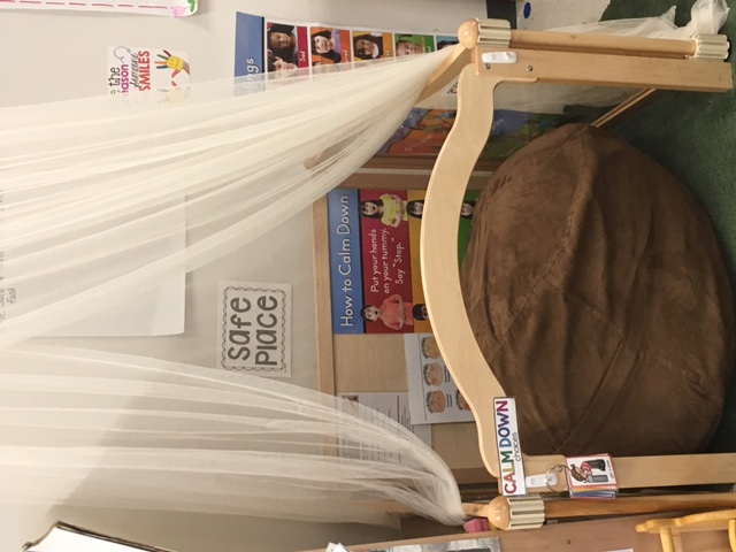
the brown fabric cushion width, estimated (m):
0.89
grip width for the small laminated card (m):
0.11
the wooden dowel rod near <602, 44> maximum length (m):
0.48
